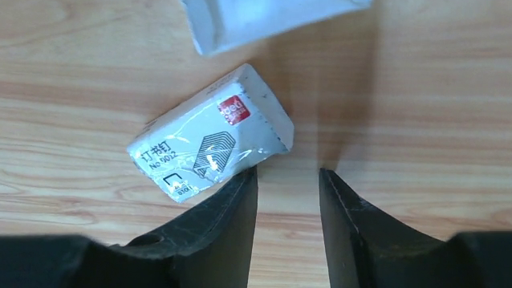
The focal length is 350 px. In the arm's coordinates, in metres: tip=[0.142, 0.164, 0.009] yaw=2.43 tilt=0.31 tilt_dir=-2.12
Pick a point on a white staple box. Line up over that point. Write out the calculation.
White staple box: at (221, 133)
Going straight down, the gripper lands at: (278, 173)
Offset right in the picture ~ -0.017 m
Offset up in the picture ~ 0.032 m
Picture right, in the arm's axes = (cos(yaw), sin(yaw)) = (cos(2.43), sin(2.43)) = (-0.757, 0.653)
Picture up, in the arm's axes = (-sin(yaw), cos(yaw)) = (-0.653, -0.757)
Move = offset right * picture right + offset up * picture up = -0.017 * (-0.757, 0.653) + 0.032 * (-0.653, -0.757) = (-0.008, -0.035) m
New position = tip + move = (0.142, 0.164) + (-0.008, -0.035) = (0.134, 0.129) m
Length of the move = sqrt((-0.008)**2 + (-0.035)**2) = 0.036 m
Lined up before the move (within 0.02 m)? 0.036 >= 0.02, so no
